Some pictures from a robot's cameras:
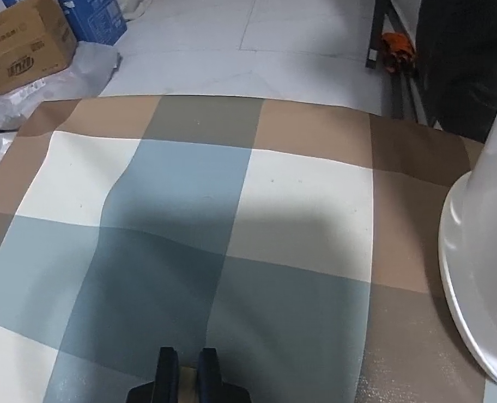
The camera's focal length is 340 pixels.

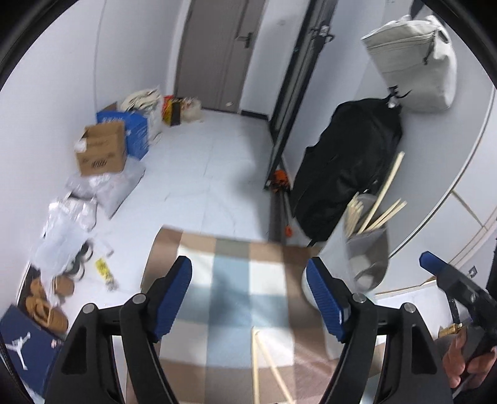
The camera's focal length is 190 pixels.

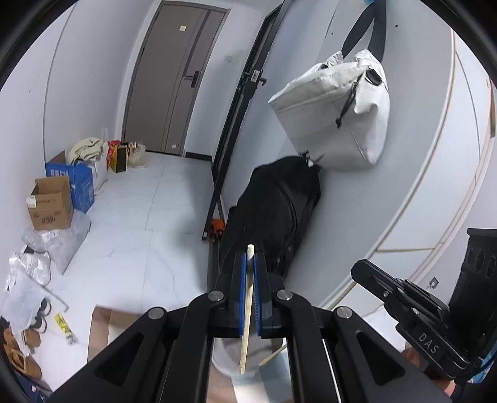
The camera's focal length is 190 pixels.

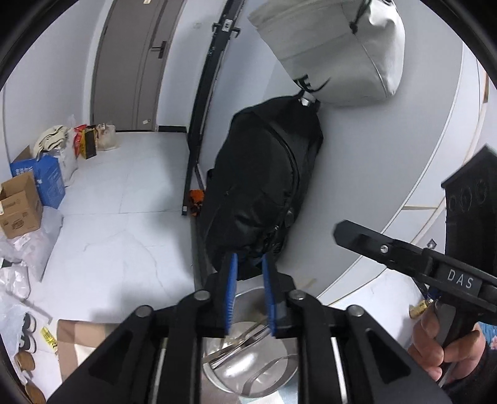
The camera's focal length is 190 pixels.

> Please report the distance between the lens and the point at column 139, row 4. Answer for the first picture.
122.0 centimeters
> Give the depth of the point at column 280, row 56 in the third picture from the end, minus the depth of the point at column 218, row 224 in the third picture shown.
38.2 centimeters
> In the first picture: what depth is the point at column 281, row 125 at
18.5 centimeters
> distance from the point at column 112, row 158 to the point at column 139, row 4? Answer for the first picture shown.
138.8 centimeters
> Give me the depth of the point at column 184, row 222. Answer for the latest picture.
100.8 centimeters
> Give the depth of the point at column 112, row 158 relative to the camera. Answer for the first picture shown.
17.6 centimeters
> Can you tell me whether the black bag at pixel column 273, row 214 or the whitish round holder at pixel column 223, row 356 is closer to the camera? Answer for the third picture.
the whitish round holder
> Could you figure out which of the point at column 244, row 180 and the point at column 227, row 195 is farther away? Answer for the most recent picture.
the point at column 227, row 195
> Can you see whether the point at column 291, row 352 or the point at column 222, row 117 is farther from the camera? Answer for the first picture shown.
the point at column 222, row 117
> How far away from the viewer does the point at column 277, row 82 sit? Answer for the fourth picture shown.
48.3 centimeters
